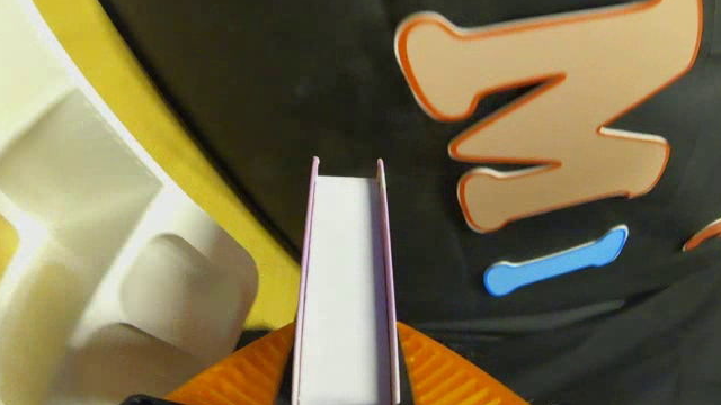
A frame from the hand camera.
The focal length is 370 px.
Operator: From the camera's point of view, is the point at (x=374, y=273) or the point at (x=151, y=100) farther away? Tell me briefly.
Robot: Probably the point at (x=151, y=100).
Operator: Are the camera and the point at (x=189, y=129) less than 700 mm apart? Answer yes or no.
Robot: Yes.
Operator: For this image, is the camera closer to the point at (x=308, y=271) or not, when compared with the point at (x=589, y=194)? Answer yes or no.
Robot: Yes.
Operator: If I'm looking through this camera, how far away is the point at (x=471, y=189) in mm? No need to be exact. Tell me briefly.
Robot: Looks like 283 mm.
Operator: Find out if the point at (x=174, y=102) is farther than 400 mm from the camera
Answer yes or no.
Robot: No.
